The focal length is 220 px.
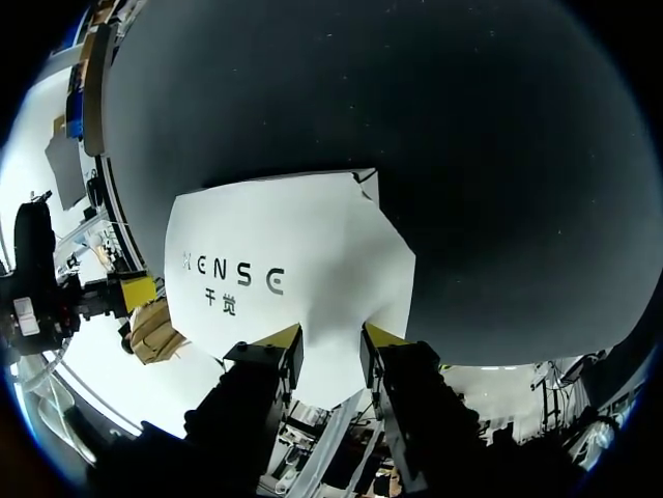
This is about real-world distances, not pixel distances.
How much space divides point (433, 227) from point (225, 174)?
0.19 meters

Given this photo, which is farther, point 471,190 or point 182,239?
point 182,239

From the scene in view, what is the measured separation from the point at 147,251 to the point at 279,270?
22.19 inches

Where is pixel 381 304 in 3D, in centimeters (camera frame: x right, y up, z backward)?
(2.7, -3.1, -11.9)

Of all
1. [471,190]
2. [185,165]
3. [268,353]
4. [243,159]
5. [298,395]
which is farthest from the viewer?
[185,165]

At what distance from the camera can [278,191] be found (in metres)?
0.13

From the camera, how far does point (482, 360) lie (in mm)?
177

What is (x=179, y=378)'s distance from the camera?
7.172ft

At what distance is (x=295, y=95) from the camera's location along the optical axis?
128 millimetres

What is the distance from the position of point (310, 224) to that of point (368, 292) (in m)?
0.05

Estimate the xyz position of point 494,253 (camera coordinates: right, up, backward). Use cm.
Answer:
(11.7, -0.3, -12.7)

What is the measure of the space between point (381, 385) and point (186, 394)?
365.8cm

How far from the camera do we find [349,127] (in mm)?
128

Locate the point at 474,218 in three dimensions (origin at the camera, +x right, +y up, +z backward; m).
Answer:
(0.094, 0.021, -0.123)

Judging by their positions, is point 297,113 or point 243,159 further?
point 243,159

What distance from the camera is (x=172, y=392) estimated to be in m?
1.90

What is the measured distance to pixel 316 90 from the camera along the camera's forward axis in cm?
12.1

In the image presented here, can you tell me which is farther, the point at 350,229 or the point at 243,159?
the point at 243,159

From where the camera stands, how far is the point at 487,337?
0.16m

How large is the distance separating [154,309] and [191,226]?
221.8cm

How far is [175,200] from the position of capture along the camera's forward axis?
0.622 ft

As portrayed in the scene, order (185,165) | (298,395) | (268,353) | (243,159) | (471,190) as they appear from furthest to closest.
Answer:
(185,165) → (243,159) → (298,395) → (471,190) → (268,353)

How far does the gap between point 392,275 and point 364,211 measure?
3.9cm
